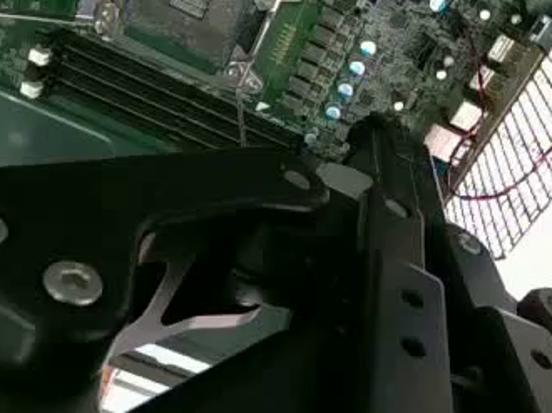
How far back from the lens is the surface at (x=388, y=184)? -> The surface at (x=388, y=184) sits about 0.134 m away.
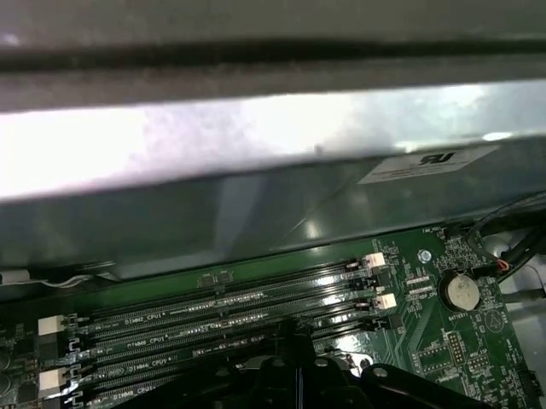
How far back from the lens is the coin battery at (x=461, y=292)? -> The coin battery at (x=461, y=292) sits about 0.187 m away.
